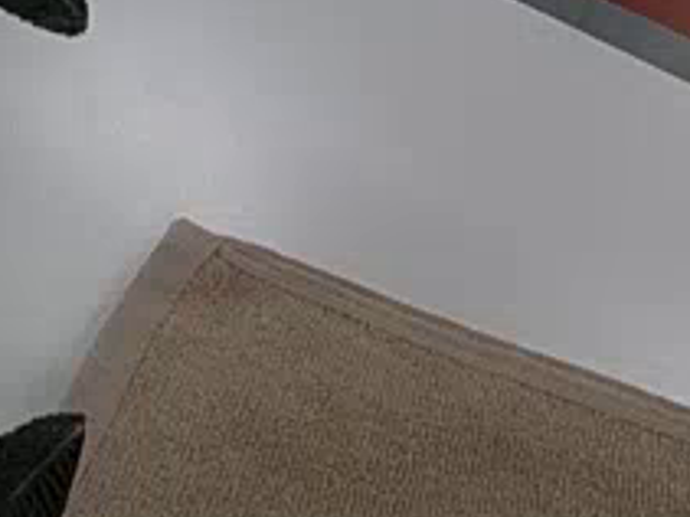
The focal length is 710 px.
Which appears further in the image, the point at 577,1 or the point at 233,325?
the point at 577,1

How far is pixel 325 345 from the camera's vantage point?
24.5 centimetres

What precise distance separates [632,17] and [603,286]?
187.1cm

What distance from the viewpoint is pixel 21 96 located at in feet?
0.930

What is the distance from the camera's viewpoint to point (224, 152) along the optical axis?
0.288 metres

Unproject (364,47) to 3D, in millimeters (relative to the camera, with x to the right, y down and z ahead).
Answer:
(10, -103, 341)

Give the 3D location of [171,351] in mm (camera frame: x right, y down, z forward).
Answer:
(-56, 30, 234)

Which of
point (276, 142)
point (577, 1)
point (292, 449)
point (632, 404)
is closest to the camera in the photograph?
point (292, 449)

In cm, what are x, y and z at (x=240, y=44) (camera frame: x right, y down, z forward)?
(-4.8, -9.9, 32.5)

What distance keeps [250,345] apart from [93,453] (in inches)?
2.27

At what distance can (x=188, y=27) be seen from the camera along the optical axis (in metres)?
0.325

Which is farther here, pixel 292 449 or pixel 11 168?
pixel 11 168

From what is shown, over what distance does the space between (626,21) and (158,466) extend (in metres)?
1.984

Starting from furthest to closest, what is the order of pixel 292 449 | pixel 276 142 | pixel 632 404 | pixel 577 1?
pixel 577 1, pixel 276 142, pixel 632 404, pixel 292 449

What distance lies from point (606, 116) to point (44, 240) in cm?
26.3

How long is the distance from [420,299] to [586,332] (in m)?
0.067

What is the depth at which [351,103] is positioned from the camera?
31.7 cm

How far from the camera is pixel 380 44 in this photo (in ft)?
1.131

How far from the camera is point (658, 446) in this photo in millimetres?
246

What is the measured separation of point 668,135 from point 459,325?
0.174m

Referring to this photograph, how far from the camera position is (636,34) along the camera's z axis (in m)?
1.840

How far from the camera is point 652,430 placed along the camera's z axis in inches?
9.80

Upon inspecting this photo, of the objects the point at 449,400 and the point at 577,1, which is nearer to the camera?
the point at 449,400
